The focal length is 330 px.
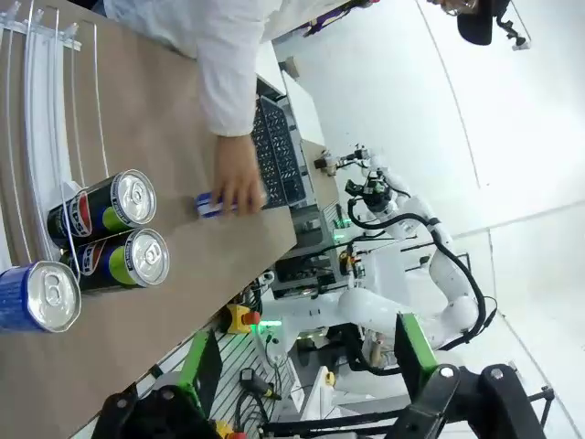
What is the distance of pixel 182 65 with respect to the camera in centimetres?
68.5

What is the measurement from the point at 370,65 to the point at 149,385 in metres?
4.728

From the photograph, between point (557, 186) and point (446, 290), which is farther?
point (557, 186)

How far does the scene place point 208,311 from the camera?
62.1 centimetres

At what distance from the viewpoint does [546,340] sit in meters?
2.942

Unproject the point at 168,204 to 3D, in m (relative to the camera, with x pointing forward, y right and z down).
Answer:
(0.568, -0.237, -0.059)

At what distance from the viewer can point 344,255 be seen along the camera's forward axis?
2786mm

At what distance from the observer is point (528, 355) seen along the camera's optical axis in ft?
9.372

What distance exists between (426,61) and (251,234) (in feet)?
14.326

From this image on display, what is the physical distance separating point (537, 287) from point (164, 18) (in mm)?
4953

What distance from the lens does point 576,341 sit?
2644mm

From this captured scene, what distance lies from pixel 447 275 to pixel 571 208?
156.82 inches

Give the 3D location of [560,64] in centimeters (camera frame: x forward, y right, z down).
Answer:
(297.8, 352.5, -231.6)

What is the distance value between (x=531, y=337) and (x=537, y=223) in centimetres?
151.5

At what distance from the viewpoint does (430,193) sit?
4256mm

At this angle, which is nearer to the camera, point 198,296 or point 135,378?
point 135,378

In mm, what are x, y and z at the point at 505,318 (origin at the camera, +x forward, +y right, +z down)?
(3765, 2795, 1106)

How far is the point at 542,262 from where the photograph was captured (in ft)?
12.008

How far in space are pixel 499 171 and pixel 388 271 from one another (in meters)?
2.316

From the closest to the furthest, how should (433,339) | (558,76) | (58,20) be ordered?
(58,20), (433,339), (558,76)

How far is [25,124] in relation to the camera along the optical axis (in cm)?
28.6

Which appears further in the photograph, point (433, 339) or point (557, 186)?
point (557, 186)

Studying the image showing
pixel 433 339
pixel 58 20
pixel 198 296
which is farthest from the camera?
pixel 433 339
